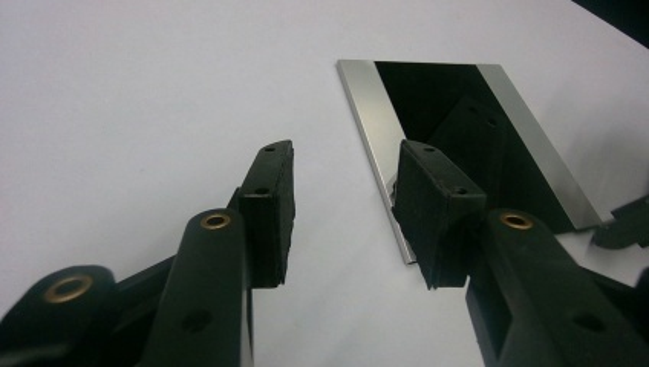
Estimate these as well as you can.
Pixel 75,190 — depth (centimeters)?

about 16.2 cm

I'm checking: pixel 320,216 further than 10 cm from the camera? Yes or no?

yes

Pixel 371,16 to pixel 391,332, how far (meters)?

about 0.265 m

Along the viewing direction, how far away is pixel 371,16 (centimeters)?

about 30.2 cm

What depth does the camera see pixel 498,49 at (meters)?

about 0.326 m

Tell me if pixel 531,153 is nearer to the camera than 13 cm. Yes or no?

no

